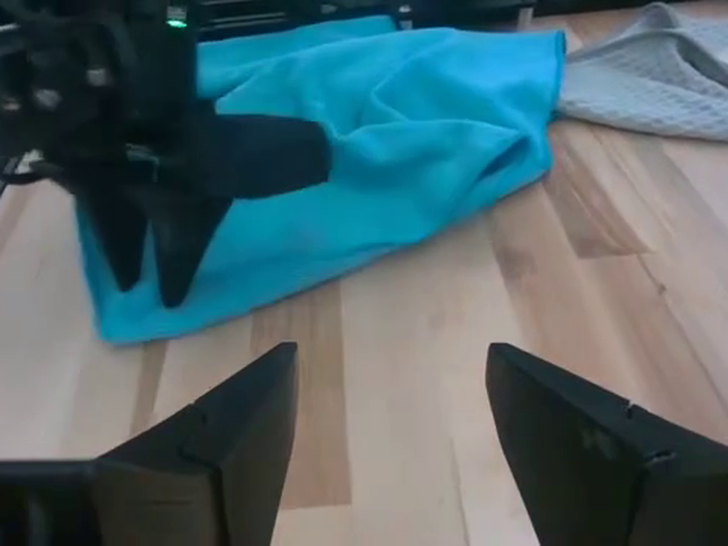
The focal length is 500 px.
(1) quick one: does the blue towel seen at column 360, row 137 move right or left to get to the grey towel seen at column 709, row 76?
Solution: right
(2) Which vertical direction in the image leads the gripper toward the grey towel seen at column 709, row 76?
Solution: up
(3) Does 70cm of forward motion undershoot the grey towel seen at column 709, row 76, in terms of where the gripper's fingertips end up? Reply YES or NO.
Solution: NO
